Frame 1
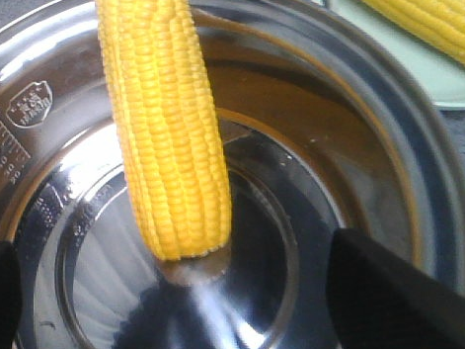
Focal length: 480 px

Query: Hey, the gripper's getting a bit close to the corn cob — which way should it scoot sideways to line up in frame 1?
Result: Right
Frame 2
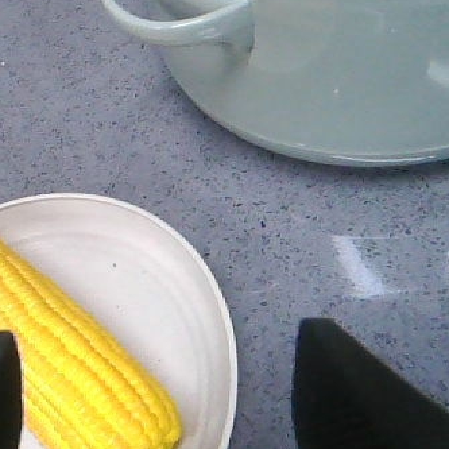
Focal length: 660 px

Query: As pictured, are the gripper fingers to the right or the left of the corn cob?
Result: Right
